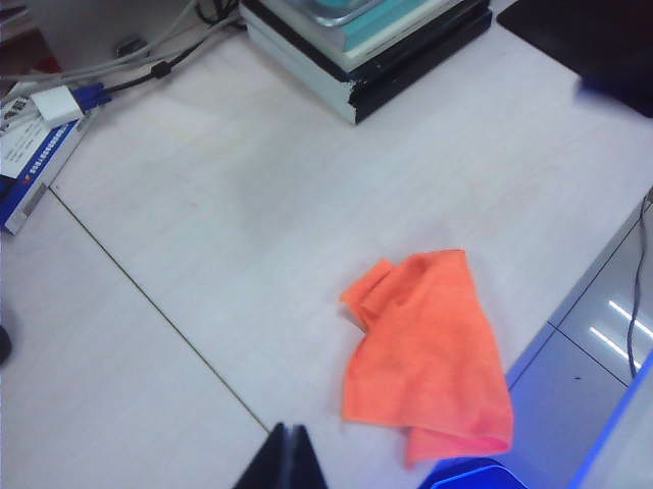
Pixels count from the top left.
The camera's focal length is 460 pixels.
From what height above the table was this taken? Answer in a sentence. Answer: The camera is 45.7 cm above the table.
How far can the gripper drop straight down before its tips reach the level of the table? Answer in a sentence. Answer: The fingertips are 35.4 cm off the table.
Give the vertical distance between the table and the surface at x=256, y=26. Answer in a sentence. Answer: Measured up from the table, the surface at x=256, y=26 is at 3.5 cm.
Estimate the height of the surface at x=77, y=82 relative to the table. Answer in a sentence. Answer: Measured up from the table, the surface at x=77, y=82 is at 3.2 cm.
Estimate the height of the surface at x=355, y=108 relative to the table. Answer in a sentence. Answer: Measured up from the table, the surface at x=355, y=108 is at 2.8 cm.
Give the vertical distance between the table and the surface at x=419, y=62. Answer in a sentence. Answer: Measured up from the table, the surface at x=419, y=62 is at 2.8 cm.
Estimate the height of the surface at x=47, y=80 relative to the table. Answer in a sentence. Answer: Measured up from the table, the surface at x=47, y=80 is at 3.7 cm.
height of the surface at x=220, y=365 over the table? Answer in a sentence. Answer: Measured up from the table, the surface at x=220, y=365 is at 0.0 cm.
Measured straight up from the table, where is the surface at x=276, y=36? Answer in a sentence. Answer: The surface at x=276, y=36 is 4.4 cm above the table.
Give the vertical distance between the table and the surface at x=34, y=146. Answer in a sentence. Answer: Relative to the table, the height of the surface at x=34, y=146 is 2.3 cm.
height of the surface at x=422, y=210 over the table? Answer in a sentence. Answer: Measured up from the table, the surface at x=422, y=210 is at 0.0 cm.
